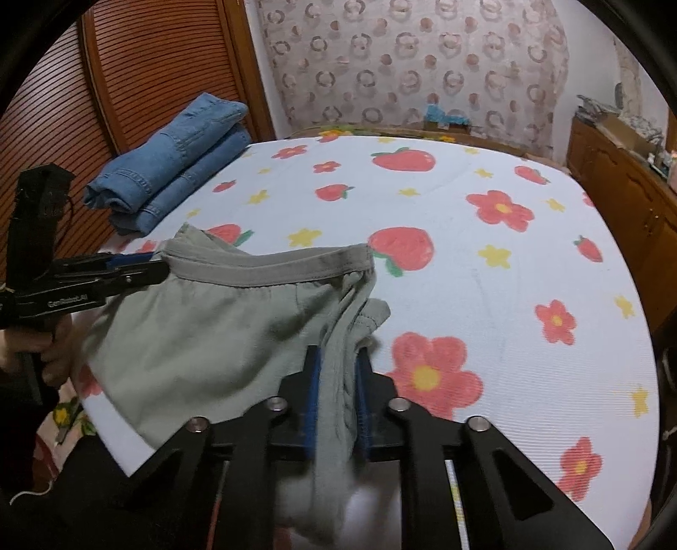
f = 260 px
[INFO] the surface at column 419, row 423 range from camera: 6.8cm
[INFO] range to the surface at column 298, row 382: 9.1cm
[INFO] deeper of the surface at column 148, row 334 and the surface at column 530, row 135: the surface at column 530, row 135
